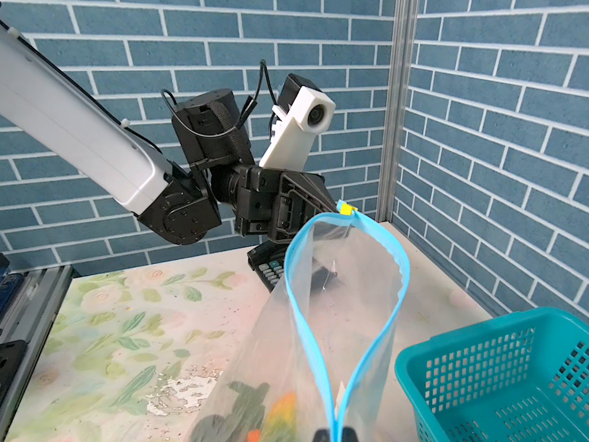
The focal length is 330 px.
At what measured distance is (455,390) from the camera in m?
0.37

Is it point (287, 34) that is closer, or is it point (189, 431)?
point (189, 431)

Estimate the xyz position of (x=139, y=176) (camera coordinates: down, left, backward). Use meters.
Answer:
(-0.037, 0.146, -0.339)

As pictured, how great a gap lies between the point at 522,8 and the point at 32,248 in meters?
0.92

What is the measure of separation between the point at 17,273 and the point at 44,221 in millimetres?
115

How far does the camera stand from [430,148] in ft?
2.26

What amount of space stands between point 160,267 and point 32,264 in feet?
0.79

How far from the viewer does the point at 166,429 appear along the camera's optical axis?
39.7 cm

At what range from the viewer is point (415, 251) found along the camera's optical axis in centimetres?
71.7

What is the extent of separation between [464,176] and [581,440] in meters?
0.42

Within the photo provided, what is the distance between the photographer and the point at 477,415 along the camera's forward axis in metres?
0.37

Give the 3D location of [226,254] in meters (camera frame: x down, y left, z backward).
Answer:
(0.073, 0.144, -0.733)

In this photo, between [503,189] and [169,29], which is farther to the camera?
[169,29]

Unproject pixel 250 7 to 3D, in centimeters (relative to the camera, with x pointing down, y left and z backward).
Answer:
(-34.9, 7.3, -63.6)

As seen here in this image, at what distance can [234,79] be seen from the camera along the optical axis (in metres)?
0.67

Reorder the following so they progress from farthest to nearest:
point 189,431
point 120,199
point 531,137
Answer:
point 531,137 > point 189,431 > point 120,199

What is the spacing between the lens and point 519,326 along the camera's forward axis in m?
0.37

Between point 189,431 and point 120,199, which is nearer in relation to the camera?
point 120,199

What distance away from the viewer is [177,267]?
2.290 feet

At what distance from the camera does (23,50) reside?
0.957ft

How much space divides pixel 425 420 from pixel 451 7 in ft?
2.10

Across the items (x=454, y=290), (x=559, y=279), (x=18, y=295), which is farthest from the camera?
(x=18, y=295)

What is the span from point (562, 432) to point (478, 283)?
0.28 metres
